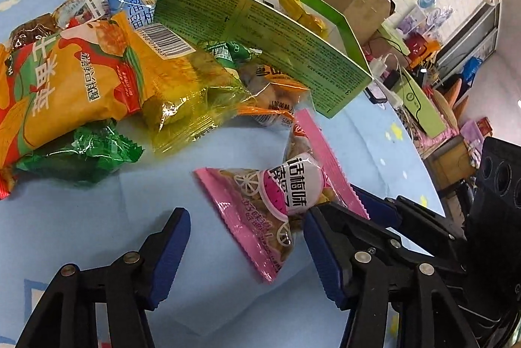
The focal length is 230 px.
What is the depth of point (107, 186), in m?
0.112
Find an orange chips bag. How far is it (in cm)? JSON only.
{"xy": [73, 78], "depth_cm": 7.3}
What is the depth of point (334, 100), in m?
0.225
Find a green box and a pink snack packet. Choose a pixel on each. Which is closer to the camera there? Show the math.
Green box: pixel (199, 5), depth: about 17.3 cm
Pink snack packet: pixel (261, 207), depth: about 12.6 cm
Depths: 12.6 < 17.3
Closer to the camera: pink snack packet
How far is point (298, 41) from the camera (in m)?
0.184
